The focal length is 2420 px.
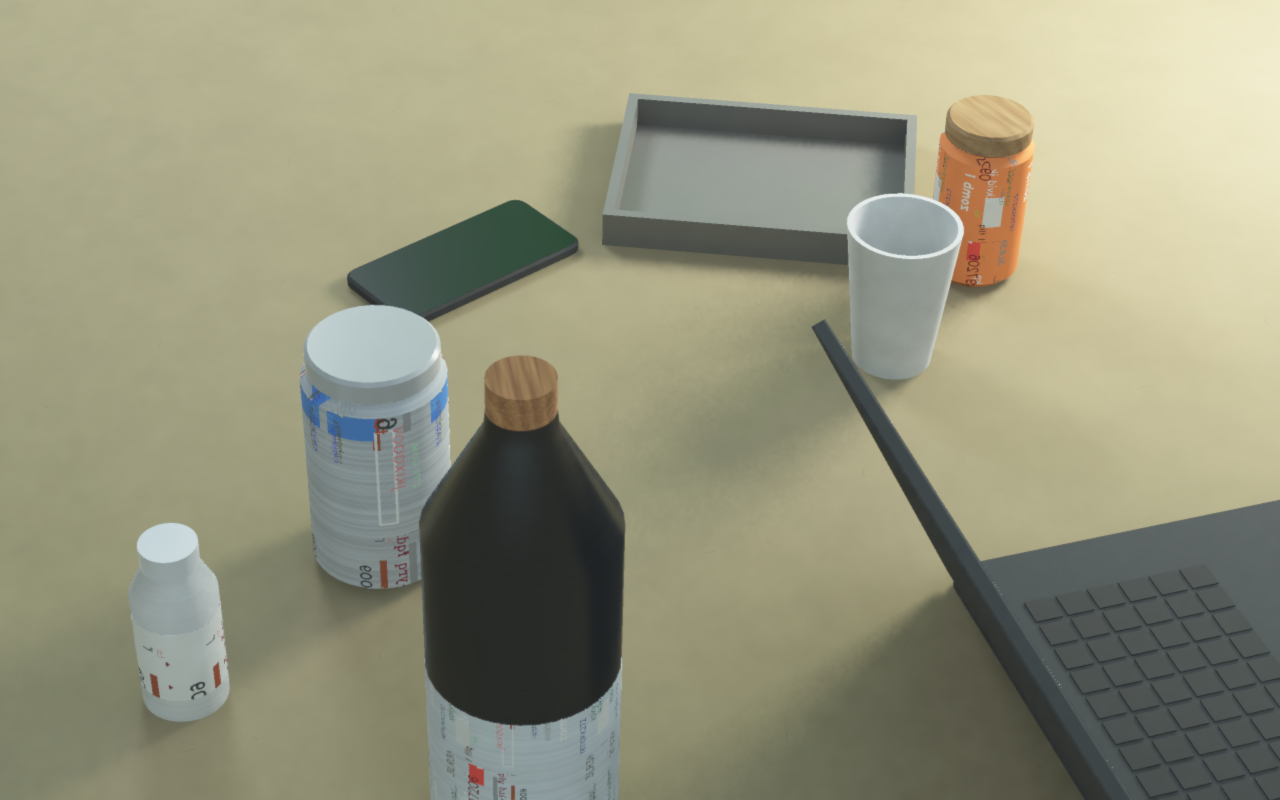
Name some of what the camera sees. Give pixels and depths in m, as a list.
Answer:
- jar (986, 183): 1.525 m
- tray (751, 176): 1.674 m

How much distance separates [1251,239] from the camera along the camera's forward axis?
163.3 cm

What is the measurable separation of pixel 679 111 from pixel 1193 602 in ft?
1.868

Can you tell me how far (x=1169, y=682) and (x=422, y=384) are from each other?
424 mm

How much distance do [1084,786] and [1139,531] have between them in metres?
0.244

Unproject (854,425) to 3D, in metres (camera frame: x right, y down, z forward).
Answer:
(0.130, 0.015, 1.464)

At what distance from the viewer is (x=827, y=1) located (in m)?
1.879

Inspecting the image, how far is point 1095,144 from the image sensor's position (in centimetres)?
172.3

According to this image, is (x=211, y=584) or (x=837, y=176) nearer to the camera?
(x=211, y=584)

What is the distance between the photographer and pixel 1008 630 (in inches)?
40.85

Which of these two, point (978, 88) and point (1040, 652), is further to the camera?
point (978, 88)

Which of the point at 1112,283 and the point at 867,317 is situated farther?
the point at 1112,283

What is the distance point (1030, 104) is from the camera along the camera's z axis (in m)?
1.764

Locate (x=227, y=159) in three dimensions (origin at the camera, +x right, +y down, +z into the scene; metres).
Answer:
(-0.286, -0.167, 1.680)

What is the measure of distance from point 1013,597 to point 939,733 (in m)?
0.105

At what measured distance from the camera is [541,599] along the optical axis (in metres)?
1.001

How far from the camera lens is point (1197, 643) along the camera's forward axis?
4.276ft

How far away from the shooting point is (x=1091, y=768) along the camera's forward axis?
97.6 cm
